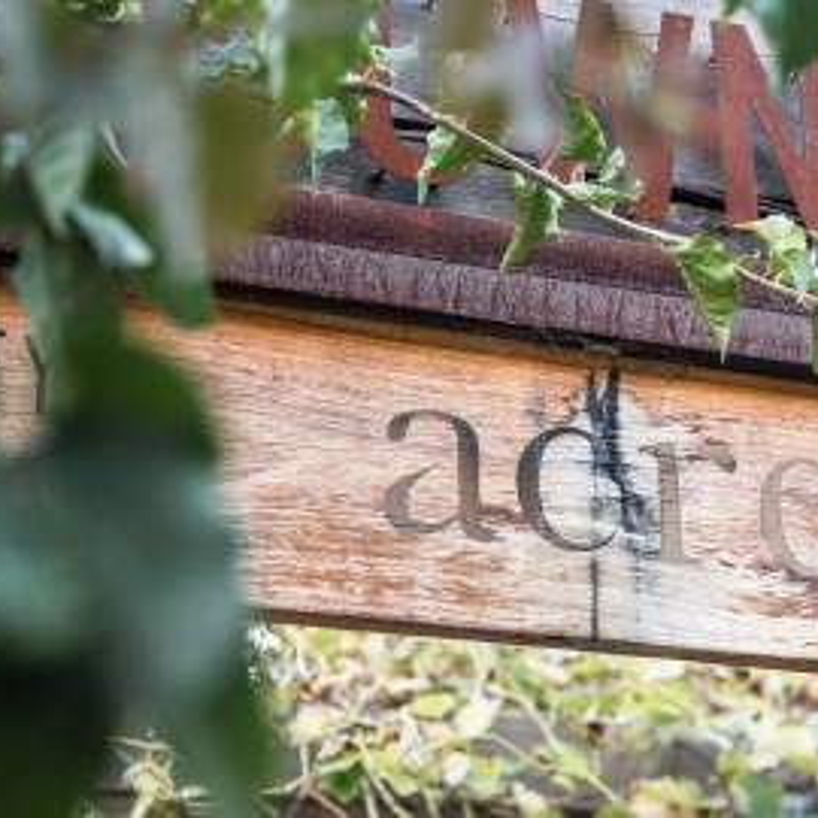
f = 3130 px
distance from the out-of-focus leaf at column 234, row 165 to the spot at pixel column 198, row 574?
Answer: The distance is about 0.5 ft.
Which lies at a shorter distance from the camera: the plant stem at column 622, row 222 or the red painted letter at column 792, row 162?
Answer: The plant stem.
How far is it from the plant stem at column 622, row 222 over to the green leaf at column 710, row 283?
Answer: Roughly 0.3 ft in a straight line.
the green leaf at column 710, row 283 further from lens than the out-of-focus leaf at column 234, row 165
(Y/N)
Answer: Y.
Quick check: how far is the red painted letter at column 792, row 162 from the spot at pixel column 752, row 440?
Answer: Roughly 1.0 ft in a straight line.
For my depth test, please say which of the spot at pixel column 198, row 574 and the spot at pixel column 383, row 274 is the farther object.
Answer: The spot at pixel column 383, row 274 lies farther out.
